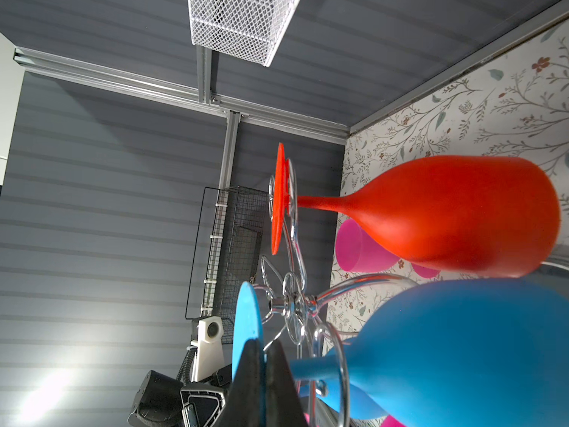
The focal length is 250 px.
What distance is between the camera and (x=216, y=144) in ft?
2.515

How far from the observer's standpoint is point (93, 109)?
667 millimetres

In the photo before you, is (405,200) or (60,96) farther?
(60,96)

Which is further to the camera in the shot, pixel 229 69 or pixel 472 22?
pixel 229 69

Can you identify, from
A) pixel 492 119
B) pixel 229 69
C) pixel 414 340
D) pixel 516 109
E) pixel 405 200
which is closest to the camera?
pixel 414 340

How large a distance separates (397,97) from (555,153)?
1.231 feet

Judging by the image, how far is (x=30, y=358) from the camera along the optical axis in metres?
0.625

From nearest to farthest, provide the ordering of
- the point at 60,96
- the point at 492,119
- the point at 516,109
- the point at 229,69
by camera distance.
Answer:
the point at 516,109
the point at 492,119
the point at 229,69
the point at 60,96

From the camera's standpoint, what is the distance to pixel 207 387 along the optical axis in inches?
12.85

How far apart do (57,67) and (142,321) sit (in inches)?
26.83

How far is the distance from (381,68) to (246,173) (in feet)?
1.446

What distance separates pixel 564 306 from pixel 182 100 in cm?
80.6

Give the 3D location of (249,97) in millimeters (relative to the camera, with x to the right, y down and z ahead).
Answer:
(-106, -314, 732)

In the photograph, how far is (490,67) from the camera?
0.422m

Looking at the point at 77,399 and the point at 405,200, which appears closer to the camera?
the point at 405,200

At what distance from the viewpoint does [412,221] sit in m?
0.173

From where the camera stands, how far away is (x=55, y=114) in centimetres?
64.0

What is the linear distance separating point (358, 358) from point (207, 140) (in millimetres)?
736

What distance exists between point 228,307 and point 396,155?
594 mm

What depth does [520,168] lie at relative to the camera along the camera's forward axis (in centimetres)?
17.9

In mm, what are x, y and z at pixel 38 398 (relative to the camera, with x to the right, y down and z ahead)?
(-654, 458, 631)

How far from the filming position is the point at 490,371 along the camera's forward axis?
124 mm

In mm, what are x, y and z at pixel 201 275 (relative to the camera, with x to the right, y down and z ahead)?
(-253, 172, 749)
